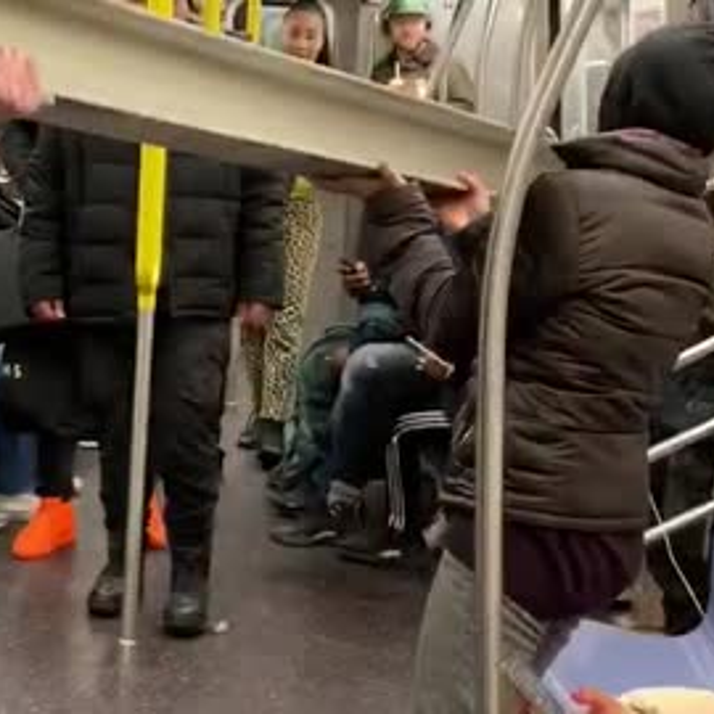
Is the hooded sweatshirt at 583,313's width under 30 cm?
no
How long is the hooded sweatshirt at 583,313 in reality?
99 cm
